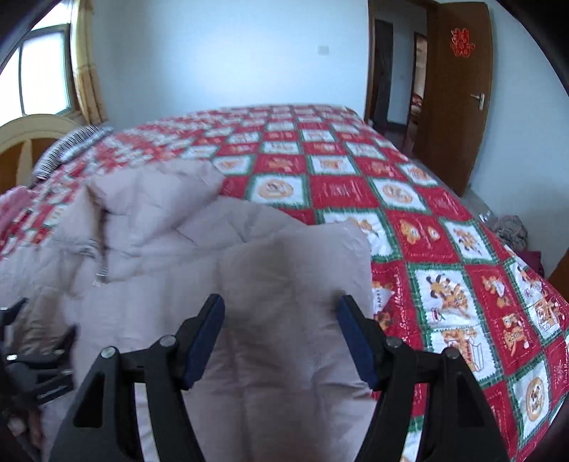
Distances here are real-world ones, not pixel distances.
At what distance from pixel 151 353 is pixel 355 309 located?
0.298 ft

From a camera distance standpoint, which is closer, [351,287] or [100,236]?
[351,287]

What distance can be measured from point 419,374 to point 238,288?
0.375 ft

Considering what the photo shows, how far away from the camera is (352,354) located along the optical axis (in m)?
0.084

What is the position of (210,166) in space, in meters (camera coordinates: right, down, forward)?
(-0.079, -0.089, 0.236)

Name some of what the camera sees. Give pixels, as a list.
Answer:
- wooden door (459,92)

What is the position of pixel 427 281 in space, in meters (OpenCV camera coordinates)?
(0.151, 0.039, 0.180)

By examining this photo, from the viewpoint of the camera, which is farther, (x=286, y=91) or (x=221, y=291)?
(x=286, y=91)

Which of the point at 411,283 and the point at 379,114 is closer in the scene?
the point at 411,283

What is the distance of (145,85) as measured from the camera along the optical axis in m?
1.412

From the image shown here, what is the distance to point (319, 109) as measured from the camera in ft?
2.622

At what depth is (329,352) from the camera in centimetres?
10.4

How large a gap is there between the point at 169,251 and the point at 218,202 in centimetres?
8.1

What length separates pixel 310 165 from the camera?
1.206ft

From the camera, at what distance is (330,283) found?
13.0cm

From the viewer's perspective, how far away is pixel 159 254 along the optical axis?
0.647 ft

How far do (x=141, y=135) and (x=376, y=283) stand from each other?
1.028 metres

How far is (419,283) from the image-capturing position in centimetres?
18.0
